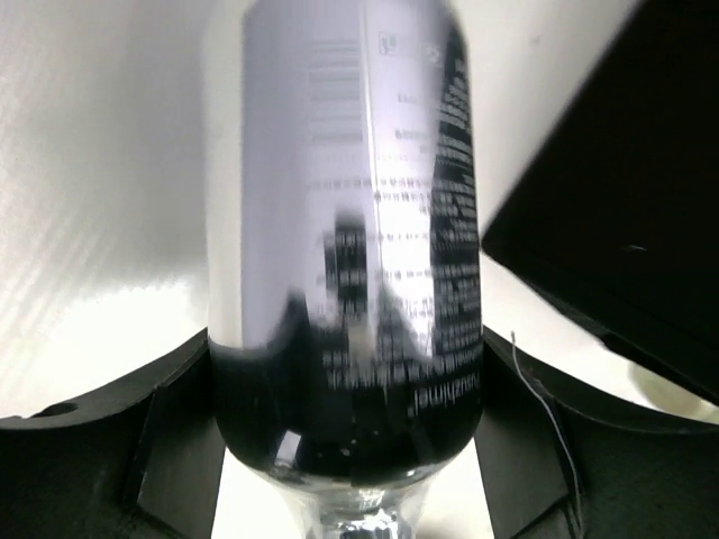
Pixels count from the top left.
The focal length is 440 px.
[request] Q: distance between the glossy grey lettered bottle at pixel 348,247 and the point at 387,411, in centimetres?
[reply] I'd say 3.3 cm.
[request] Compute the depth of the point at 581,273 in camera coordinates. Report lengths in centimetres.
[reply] 21.3 cm.
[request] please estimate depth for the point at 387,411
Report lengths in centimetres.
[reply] Roughly 8.6 cm.
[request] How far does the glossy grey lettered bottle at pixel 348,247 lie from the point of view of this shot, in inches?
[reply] About 3.4 in.
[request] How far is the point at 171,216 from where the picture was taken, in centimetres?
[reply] Close to 15.3 cm.
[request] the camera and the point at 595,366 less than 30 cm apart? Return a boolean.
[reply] false
